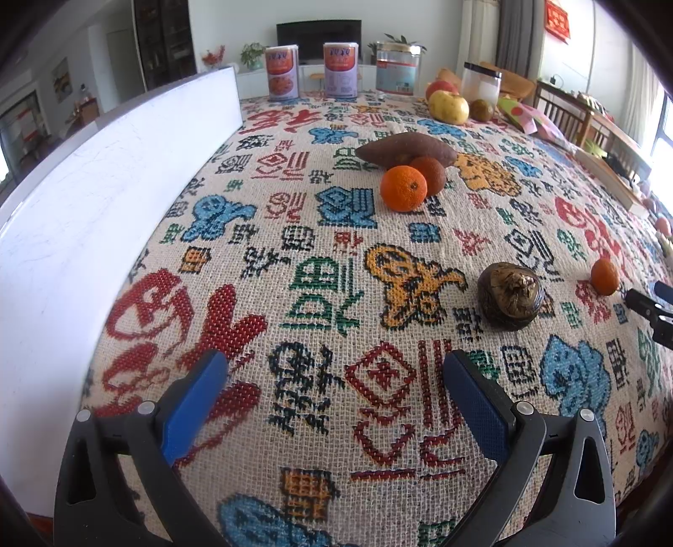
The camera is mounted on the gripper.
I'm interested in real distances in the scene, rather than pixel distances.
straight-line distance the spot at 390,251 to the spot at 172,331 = 13.6 cm
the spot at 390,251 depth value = 15.5 cm
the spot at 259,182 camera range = 20.9 cm
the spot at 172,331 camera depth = 12.2 cm
